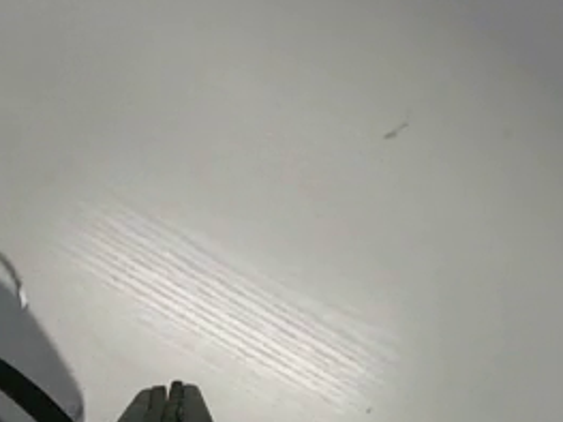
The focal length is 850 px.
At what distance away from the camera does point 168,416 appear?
0.398 feet

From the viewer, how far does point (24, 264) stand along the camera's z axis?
1.427ft

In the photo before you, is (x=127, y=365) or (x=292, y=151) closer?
(x=127, y=365)

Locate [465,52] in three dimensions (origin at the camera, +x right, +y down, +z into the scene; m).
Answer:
(0.116, -0.100, 0.566)

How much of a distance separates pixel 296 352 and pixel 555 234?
0.644 ft

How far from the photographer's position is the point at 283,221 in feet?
1.622

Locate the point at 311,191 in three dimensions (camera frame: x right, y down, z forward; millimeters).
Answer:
(17, -10, 505)

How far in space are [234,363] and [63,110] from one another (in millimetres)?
168

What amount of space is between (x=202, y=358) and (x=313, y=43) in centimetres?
20.3

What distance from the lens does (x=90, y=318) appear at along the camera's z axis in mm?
442

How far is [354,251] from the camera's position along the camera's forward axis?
19.97 inches

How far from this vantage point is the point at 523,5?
59.1 cm

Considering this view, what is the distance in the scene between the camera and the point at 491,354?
20.74 inches

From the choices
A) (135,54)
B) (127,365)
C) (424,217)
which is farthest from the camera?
(424,217)

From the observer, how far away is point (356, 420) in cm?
48.5

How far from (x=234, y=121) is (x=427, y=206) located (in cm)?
13.1

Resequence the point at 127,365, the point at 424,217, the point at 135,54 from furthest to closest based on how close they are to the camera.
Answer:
1. the point at 424,217
2. the point at 135,54
3. the point at 127,365

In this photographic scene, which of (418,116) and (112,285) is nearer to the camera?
(112,285)

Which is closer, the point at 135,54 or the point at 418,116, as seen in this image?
the point at 135,54

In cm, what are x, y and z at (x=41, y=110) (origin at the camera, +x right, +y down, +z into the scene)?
(-13.0, -5.4, 45.5)

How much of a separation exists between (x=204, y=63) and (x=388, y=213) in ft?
0.463

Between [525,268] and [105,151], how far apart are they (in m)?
0.273

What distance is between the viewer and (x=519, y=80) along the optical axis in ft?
1.893
